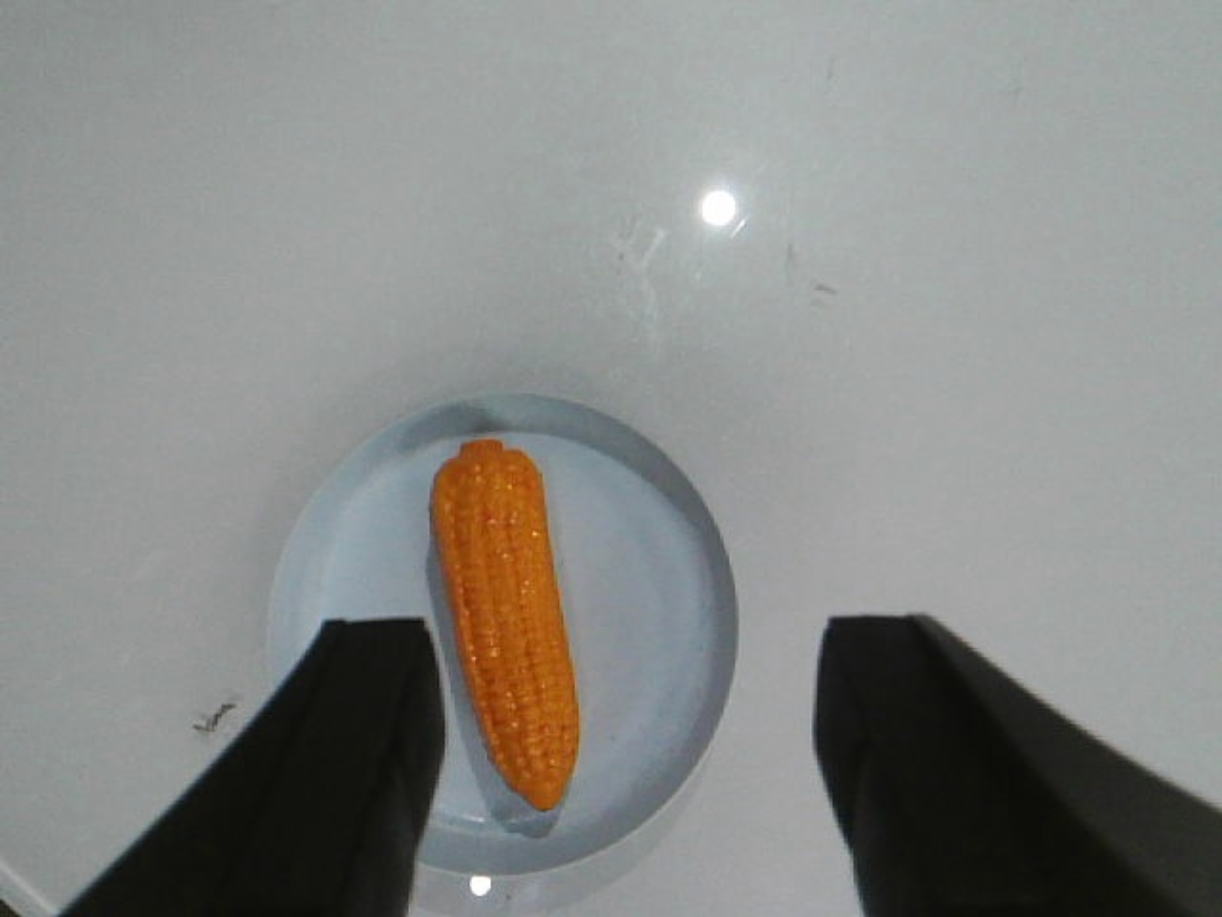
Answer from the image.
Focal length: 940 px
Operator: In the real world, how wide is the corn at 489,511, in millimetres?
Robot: 39mm
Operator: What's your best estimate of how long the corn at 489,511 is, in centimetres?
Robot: 13.5cm
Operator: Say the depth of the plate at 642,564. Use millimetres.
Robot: 385mm
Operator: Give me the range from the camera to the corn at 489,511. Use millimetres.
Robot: 347mm
